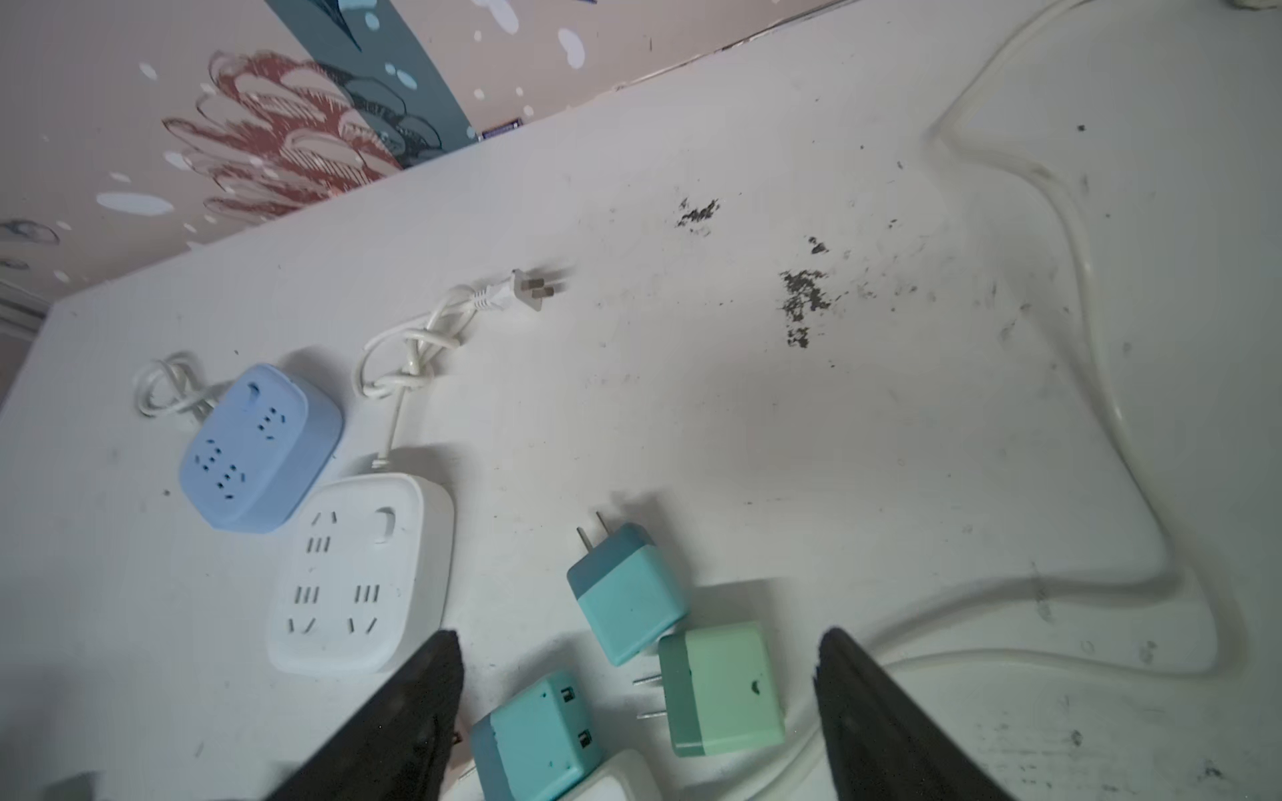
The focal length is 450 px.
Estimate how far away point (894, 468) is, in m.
0.212
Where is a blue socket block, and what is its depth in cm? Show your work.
Location: (634, 605)
Opposite edges: (586, 617), (666, 566)
Apparent size = sqrt((666 - 586)^2 + (617 - 566)^2) = 95 px
True size ≈ 4.3 cm
Distance from the camera = focal length * true size / apparent size = 450 * 4.3 / 95 = 20.4 cm
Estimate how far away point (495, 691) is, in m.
0.231
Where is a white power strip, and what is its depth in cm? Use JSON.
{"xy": [358, 607], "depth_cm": 23.6}
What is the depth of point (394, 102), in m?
0.396
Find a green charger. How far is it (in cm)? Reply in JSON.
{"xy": [723, 710], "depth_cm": 18.0}
